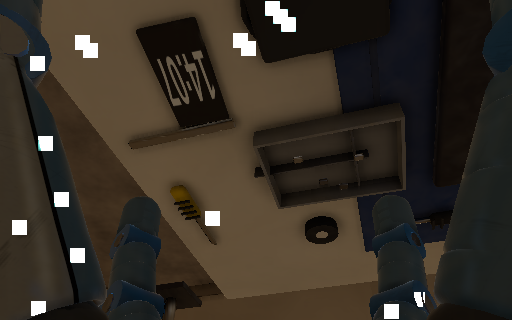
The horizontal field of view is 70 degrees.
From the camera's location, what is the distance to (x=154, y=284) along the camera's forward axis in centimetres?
14.2

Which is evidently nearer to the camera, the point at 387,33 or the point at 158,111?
the point at 387,33

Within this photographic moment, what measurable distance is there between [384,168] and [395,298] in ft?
1.70

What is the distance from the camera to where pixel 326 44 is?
45.0 cm

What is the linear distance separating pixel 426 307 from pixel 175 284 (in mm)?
879

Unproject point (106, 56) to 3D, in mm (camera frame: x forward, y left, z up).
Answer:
(488, 200, 139)

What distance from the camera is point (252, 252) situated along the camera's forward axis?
824 mm

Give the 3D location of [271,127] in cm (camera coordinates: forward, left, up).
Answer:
(57.0, -2.4, 5.1)

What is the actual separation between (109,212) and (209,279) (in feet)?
2.82

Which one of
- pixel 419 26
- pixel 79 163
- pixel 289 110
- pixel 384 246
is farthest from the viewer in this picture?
pixel 79 163

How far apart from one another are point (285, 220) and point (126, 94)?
390 millimetres

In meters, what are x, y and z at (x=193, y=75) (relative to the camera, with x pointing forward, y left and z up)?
(0.498, 0.085, 0.115)

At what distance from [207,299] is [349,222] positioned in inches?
75.54

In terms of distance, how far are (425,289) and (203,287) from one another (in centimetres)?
250.6

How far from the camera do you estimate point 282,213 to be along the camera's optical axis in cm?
72.3

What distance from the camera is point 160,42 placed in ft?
1.52

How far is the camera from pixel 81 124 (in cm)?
152.0

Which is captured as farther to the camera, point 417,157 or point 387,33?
point 417,157

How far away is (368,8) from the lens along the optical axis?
1.365ft

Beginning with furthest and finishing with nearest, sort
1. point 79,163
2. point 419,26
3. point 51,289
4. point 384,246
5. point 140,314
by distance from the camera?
1. point 79,163
2. point 419,26
3. point 384,246
4. point 140,314
5. point 51,289

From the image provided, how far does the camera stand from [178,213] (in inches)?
28.59

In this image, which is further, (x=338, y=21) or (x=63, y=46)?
(x=63, y=46)

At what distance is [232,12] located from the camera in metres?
0.45
